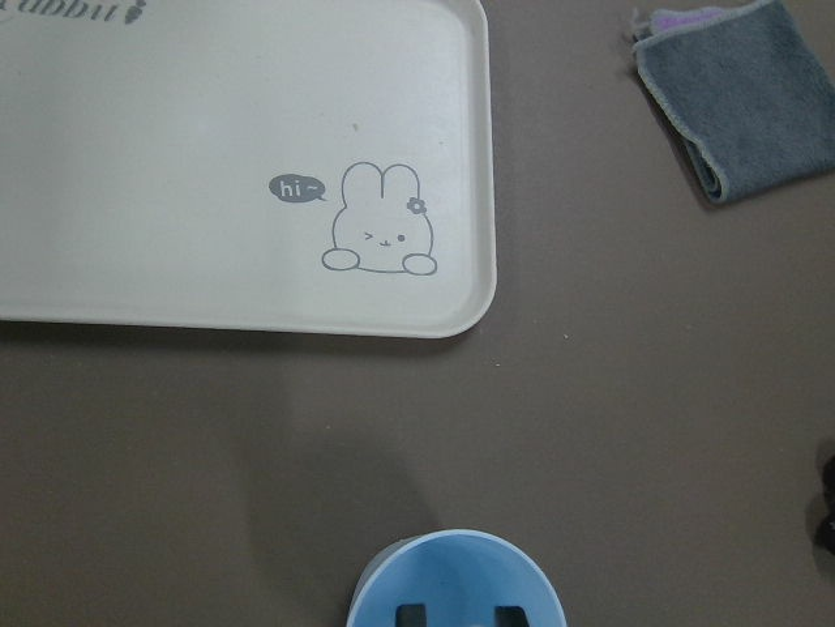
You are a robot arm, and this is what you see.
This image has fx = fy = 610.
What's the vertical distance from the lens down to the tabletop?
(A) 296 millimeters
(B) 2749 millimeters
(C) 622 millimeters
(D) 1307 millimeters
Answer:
A
